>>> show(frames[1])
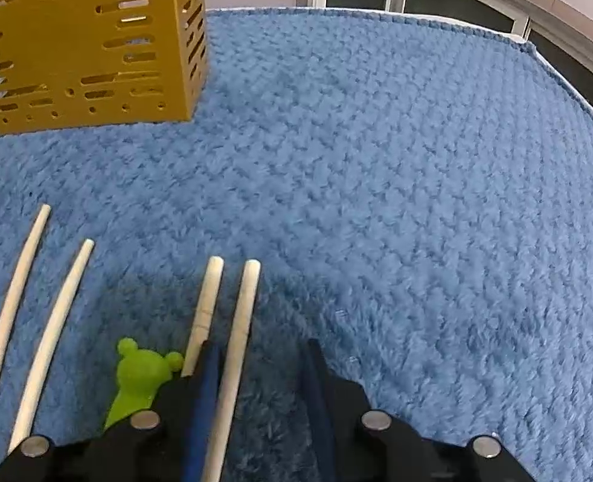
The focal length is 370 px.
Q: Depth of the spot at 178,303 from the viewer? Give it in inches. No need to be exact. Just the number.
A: 5
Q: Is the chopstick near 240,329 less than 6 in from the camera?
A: yes
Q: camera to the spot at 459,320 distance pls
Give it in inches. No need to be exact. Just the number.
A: 5
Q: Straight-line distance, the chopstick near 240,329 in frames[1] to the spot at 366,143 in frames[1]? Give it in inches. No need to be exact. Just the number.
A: 5
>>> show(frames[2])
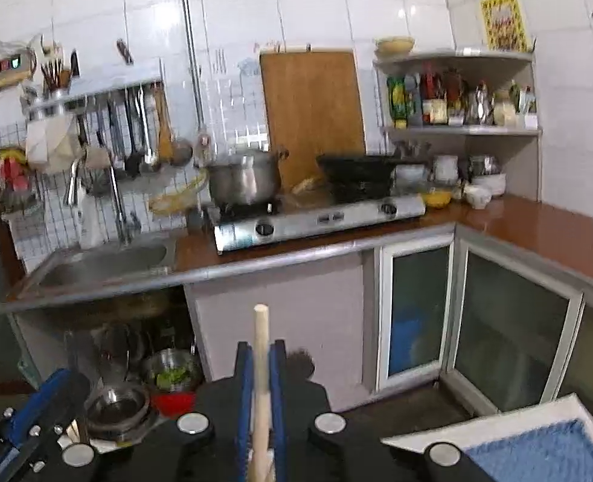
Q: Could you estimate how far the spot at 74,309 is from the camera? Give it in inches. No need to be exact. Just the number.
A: 39
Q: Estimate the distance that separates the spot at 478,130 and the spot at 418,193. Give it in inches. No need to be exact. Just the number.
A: 15
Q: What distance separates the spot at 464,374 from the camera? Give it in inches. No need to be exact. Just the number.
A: 50
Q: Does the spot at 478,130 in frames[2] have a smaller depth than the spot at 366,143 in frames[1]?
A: no
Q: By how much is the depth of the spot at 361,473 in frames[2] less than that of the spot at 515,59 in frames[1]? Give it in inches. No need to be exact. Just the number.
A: 11
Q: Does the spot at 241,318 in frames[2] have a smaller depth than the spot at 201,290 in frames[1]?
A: no
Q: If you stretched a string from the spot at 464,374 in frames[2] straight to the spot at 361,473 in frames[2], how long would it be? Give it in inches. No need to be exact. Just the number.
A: 57
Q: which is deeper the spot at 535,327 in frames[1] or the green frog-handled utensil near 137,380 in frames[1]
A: spot at 535,327 in frames[1]
